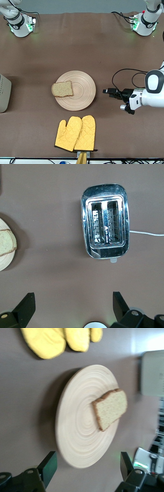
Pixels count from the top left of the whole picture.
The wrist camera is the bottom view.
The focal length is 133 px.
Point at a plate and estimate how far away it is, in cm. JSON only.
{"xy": [82, 430], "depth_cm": 39.1}
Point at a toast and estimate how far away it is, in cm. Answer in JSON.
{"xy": [111, 409], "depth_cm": 45.5}
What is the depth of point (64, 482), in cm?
38.7
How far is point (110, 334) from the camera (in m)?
0.465
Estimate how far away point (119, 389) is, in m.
0.460
